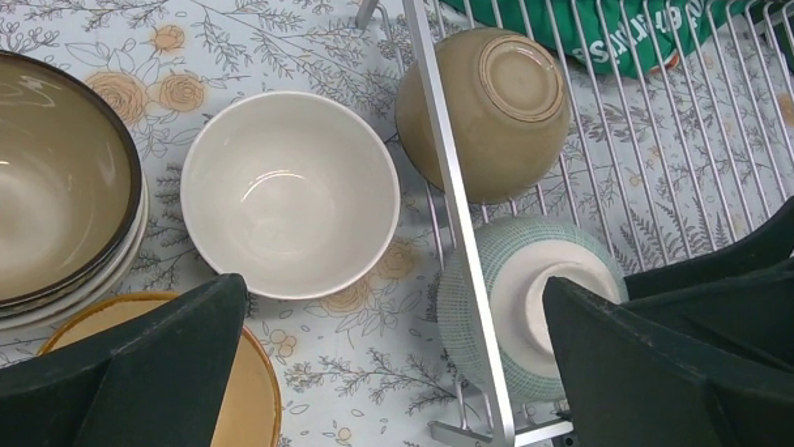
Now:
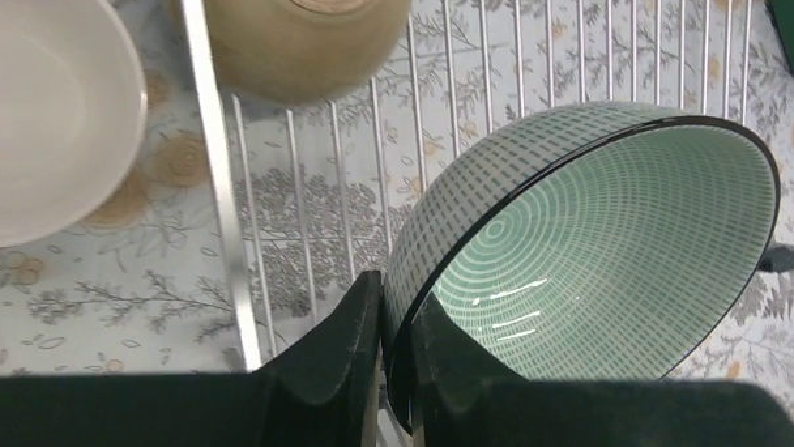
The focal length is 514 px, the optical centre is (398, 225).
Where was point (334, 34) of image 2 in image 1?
[532, 136]
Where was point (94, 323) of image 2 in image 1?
[331, 393]
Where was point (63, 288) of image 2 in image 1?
[309, 361]
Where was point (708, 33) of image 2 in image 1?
[790, 145]
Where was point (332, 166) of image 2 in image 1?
hidden
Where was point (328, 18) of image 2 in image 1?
[528, 125]
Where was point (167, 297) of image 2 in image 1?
[384, 371]
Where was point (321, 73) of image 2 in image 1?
[519, 167]
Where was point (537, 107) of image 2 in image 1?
[656, 210]
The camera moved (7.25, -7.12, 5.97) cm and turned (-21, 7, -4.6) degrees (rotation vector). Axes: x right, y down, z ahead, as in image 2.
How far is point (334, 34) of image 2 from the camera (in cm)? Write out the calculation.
Same point in image 1: (532, 136)
Lens distortion: small
Corrected for the turn = (532, 136) rotated by (21, -7, 4.6) degrees = (496, -65)
Parallax in x = 496 − 334 = 162 px
Pixels from centre = 496 − 398 = 98 px
Depth = (focal length × move right − pixels from centre × move ahead) / parallax = (514 × 7.25 − 98 × 5.97) / 162 = (3726.5 − 585.06) / 162 = 3141.44 / 162 = 19.4 cm
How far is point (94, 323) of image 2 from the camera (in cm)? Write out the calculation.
Same point in image 1: (331, 393)
Lens distortion: small
Corrected for the turn = (331, 393) rotated by (21, -7, 4.6) degrees = (264, 192)
Parallax in x = 264 − 94 = 170 px
Pixels from centre = 264 − 398 = -134 px
Depth = (focal length × move right − pixels from centre × move ahead) / parallax = (514 × 7.25 − (-134) × 5.97) / 170 = (3726.5 − (-799.98)) / 170 = 4526.48 / 170 = 26.6 cm
